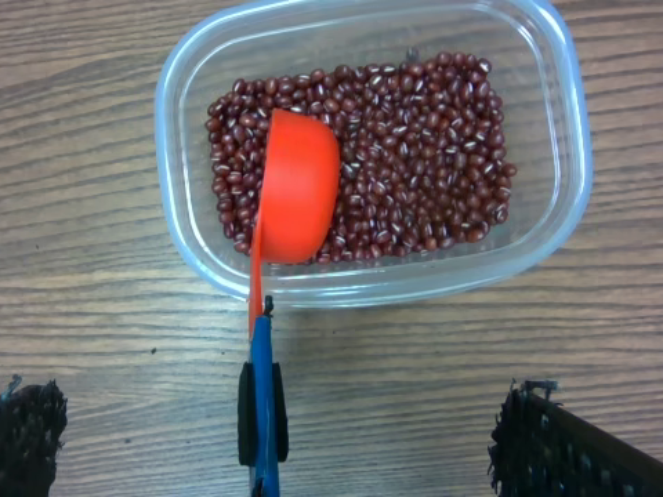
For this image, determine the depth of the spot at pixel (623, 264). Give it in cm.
Maybe 24.5 cm.

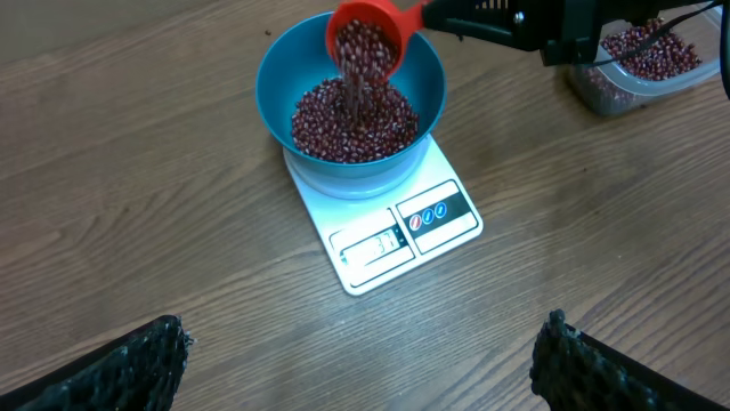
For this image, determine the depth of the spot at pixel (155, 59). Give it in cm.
Maybe 46.7 cm.

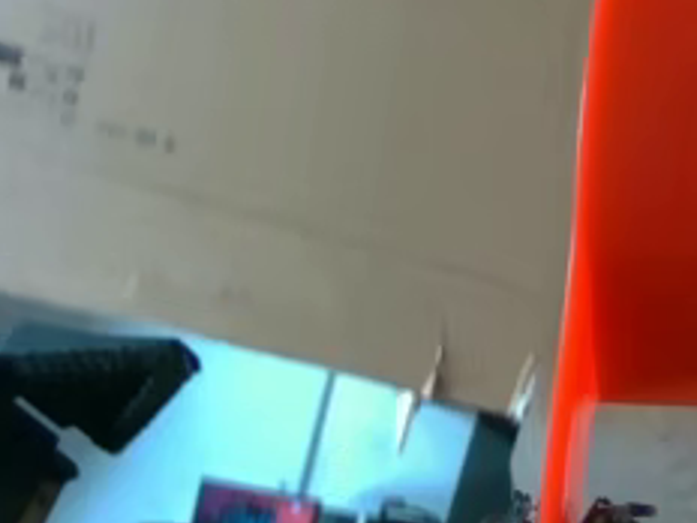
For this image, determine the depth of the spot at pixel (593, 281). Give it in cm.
Maybe 9.3 cm.

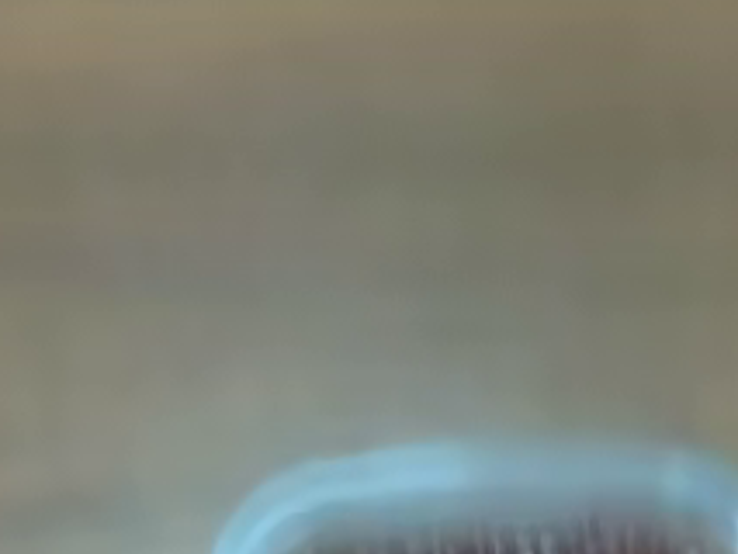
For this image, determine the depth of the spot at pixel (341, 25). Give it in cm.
Maybe 51.9 cm.

